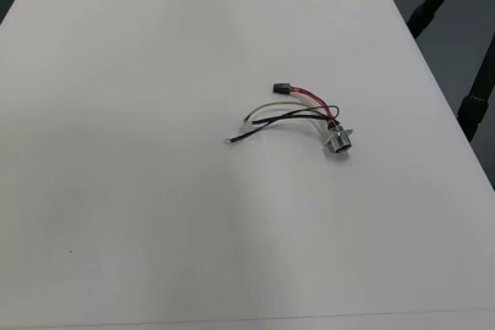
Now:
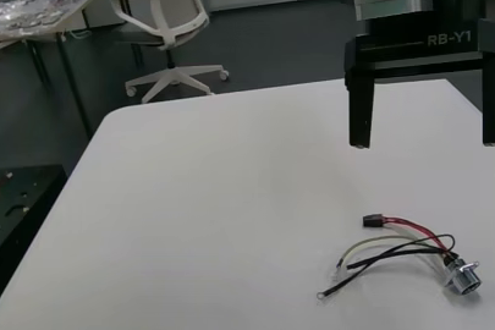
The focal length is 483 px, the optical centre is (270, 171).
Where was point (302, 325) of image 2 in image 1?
[209, 161]
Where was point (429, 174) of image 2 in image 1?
[337, 56]
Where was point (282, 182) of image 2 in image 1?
[211, 45]
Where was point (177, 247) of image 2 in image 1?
[111, 90]
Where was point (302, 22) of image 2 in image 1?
out of view
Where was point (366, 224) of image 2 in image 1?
[275, 90]
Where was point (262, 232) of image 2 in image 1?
[187, 86]
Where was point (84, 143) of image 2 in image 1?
out of view
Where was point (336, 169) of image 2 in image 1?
[260, 40]
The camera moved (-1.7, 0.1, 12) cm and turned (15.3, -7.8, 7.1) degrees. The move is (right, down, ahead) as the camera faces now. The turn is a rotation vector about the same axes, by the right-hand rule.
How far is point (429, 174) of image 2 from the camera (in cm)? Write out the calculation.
Same point in image 1: (337, 56)
Lens distortion: small
Corrected for the turn = (337, 56) rotated by (-15.3, 7.8, -7.1) degrees = (396, 174)
Disparity in x = 396 − 429 = -33 px
Pixels from centre = 396 − 270 = 126 px
Depth = (focal length × move right − pixels from centre × move ahead) ÷ disparity = (483 × (-1.7) − 126 × 12) ÷ (-33) = (-821.1 − 1512) ÷ (-33) = -2333.1 ÷ (-33) = 70.7 cm
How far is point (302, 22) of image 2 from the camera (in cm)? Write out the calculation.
Same point in image 1: out of view, so can't triangulate
Depth ≈ 433.3 cm
